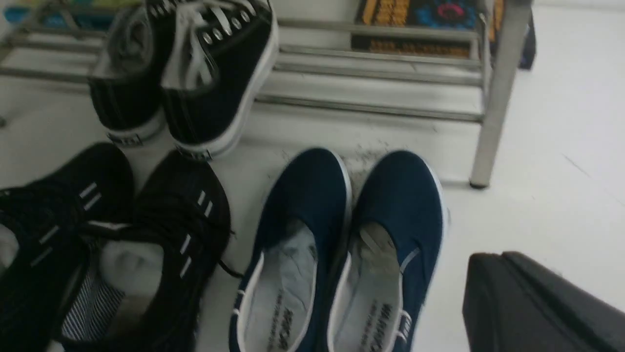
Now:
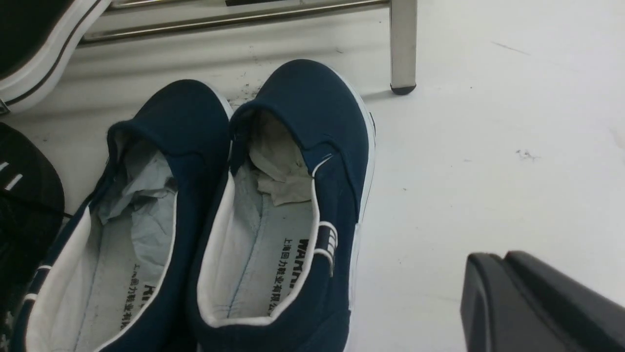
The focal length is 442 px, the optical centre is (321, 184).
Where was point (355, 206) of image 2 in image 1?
[424, 292]
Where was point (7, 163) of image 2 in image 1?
[204, 193]
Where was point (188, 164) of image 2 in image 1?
[324, 239]
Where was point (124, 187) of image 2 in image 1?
[281, 239]
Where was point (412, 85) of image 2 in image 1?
[486, 185]
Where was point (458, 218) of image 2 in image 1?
hidden
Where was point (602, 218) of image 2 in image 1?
hidden
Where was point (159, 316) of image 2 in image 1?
[306, 345]
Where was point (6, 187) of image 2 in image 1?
[205, 214]
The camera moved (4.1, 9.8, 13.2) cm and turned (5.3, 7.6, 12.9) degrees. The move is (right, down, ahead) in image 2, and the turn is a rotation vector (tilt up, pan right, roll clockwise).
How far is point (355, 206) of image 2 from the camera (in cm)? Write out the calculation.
Same point in image 1: (424, 292)
Lens distortion: small
With the camera's turn undone = (424, 292) rotated by (-5.3, -7.6, -12.9) degrees = (392, 313)
Parallax in y = 313 - 206 = 107 px
Pixels from centre = 313 - 184 = 129 px
Depth = (focal length × move down - pixels from centre × move ahead) / parallax = (442 × 9.8 - 129 × 13.2) / 107 = (4331.6 - 1702.8) / 107 = 2628.8 / 107 = 24.6 cm
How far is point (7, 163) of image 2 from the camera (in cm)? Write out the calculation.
Same point in image 1: (204, 193)
Lens distortion: small
With the camera's turn undone = (204, 193) rotated by (-5.3, -7.6, -12.9) degrees = (148, 269)
Parallax in x = 148 - 7 = 141 px
Pixels from centre = 148 - 321 = -173 px
Depth = (focal length × move right - pixels from centre × move ahead) / parallax = (442 × 4.1 - (-173) × 13.2) / 141 = (1812.2 - (-2283.6)) / 141 = 4095.8 / 141 = 29.0 cm
